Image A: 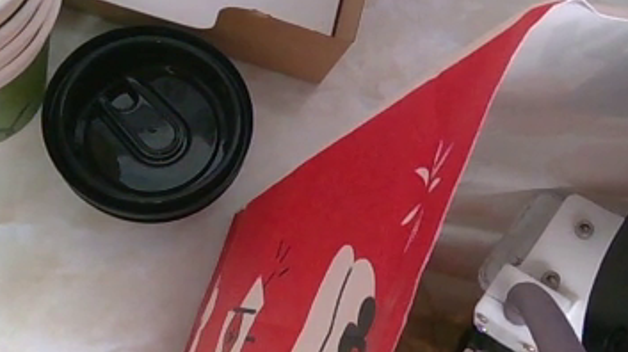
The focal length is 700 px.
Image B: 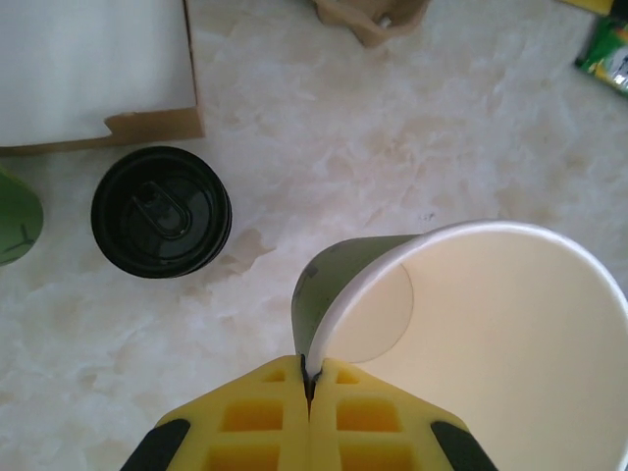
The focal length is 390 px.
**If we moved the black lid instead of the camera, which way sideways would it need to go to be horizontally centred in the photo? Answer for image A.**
Right

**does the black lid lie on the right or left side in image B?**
Left

